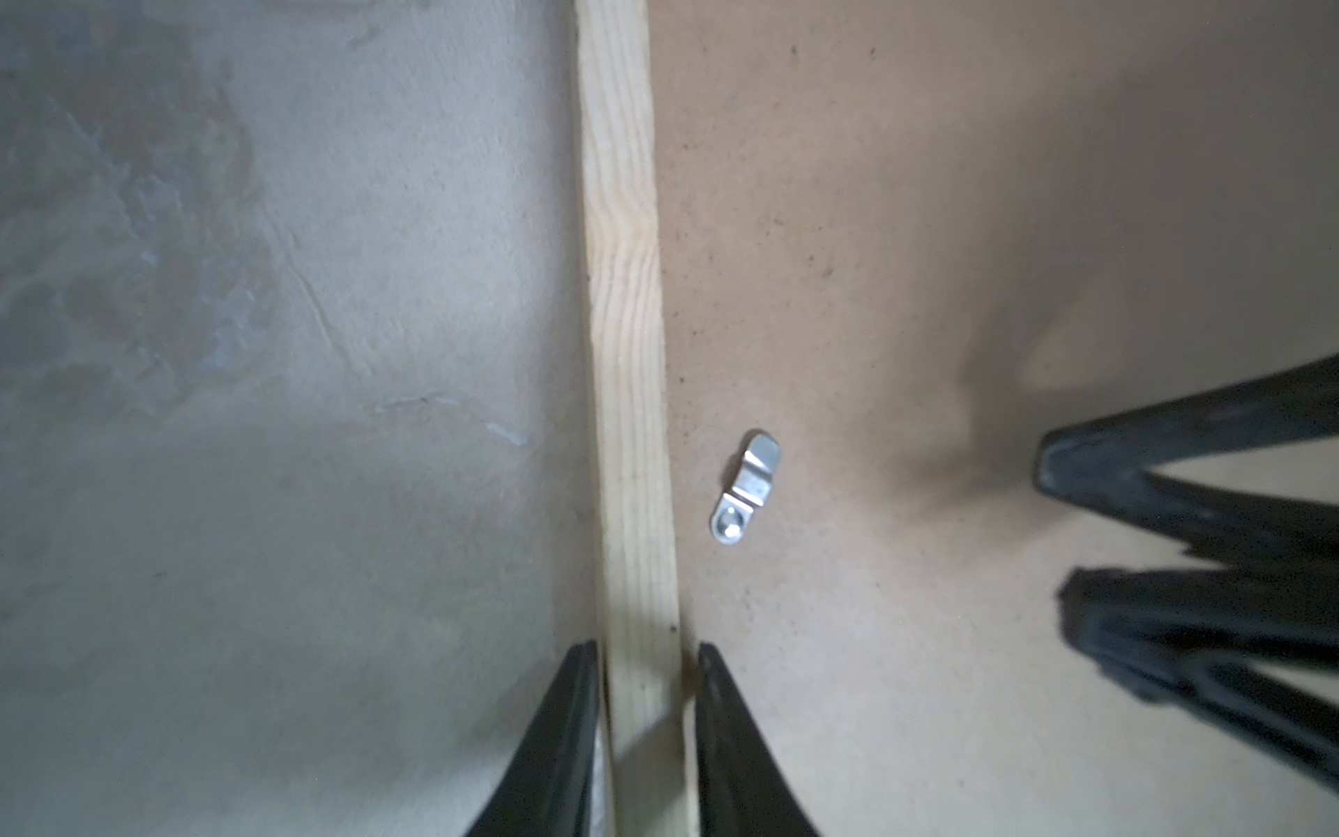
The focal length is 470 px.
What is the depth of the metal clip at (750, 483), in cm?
10.4
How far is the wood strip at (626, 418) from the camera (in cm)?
9.3
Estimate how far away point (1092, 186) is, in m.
0.13
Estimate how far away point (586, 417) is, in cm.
10.5
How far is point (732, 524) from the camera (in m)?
0.11
